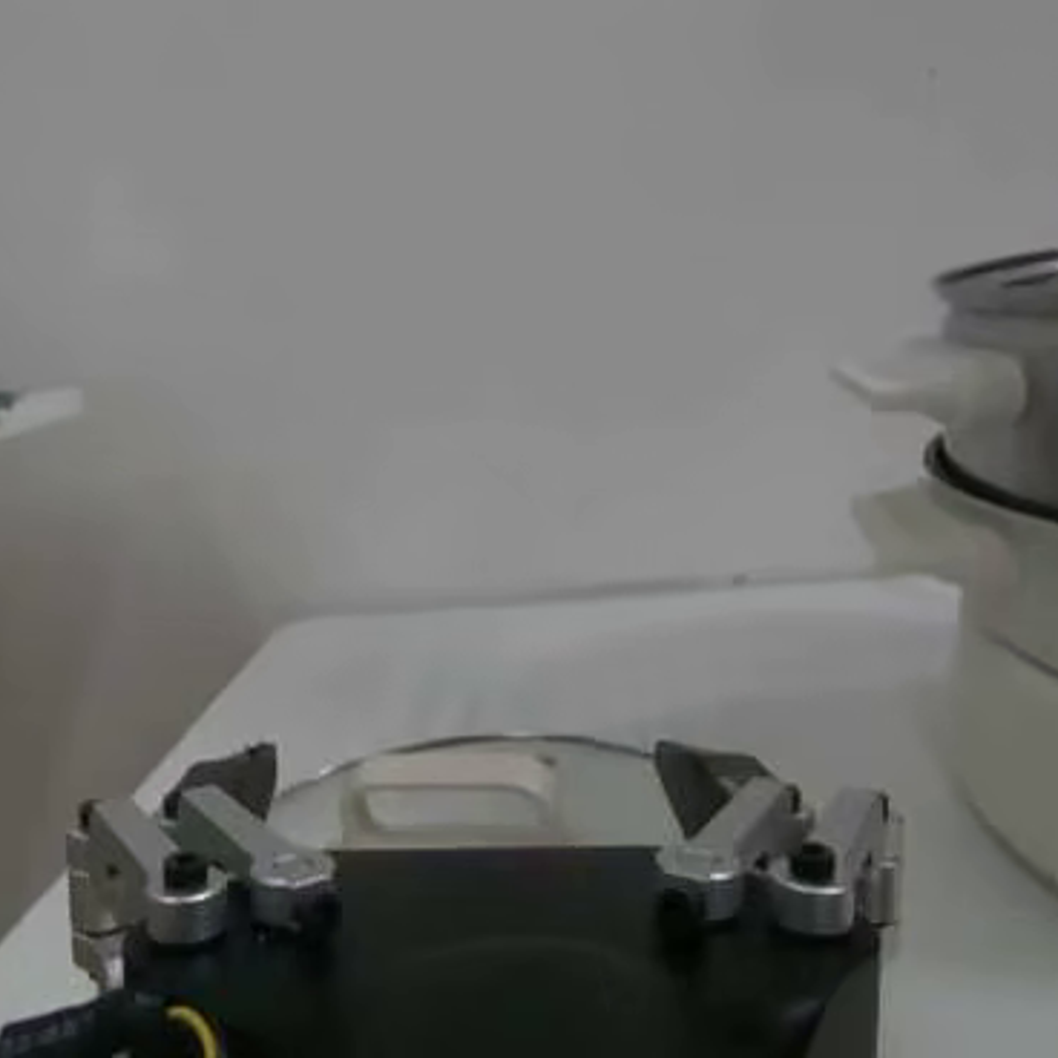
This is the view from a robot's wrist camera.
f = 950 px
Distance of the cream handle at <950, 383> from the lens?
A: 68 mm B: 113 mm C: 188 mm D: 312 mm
D
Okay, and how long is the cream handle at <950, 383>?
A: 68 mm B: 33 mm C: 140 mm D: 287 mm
A
